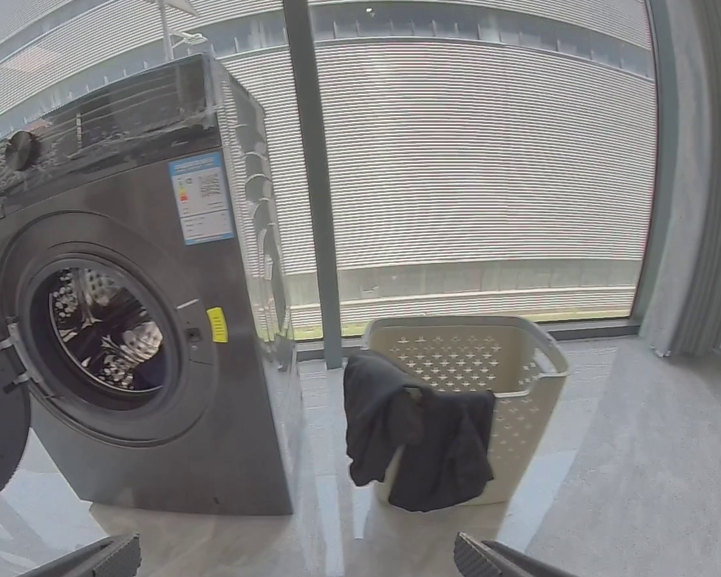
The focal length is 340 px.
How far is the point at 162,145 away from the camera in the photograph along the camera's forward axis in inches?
14.58

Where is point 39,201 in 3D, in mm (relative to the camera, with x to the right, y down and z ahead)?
(-445, -155, 360)

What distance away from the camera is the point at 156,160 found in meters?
0.376

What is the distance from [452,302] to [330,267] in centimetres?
57.9

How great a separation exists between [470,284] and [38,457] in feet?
5.718

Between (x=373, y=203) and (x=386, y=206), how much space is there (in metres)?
0.049

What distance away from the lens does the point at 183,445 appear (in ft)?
1.715

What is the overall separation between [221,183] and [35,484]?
105.5 cm

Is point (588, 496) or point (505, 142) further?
point (505, 142)

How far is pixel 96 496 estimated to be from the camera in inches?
22.20

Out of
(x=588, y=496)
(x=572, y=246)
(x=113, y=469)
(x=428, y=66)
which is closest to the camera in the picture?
(x=113, y=469)

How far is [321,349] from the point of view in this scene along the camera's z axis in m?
1.256

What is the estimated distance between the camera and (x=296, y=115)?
1060 mm

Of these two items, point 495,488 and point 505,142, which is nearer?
point 495,488

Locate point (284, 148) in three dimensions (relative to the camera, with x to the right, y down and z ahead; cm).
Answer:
(-23.0, -46.5, 108.9)

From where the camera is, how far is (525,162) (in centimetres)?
126.1

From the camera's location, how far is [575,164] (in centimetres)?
127.4

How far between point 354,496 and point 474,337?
0.459 meters

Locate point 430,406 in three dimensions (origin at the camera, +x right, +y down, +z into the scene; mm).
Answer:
(116, 182, 526)

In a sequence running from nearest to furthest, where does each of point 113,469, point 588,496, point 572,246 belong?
point 113,469 < point 588,496 < point 572,246

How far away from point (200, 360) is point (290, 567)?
44.7 cm

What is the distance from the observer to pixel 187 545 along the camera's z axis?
525mm

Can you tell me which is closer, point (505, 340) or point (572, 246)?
point (505, 340)
